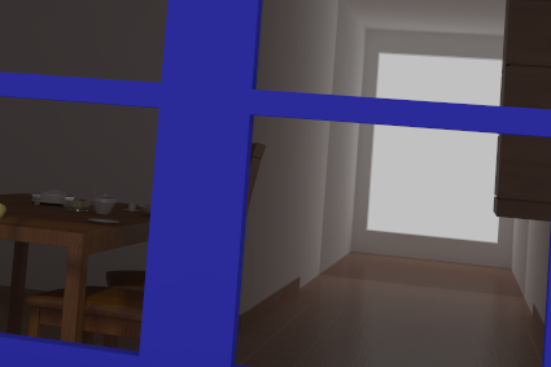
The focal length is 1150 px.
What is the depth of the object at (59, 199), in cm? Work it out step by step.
Edge pixels: (31, 197), (80, 204)
Physical size ≈ 20.3 cm
Apparent size = √((80 − 31)² + (204 − 197)²) = 49 px
Depth = focal length × physical size ÷ apparent size = 1150 × 20.3 ÷ 49 = 476.4 cm
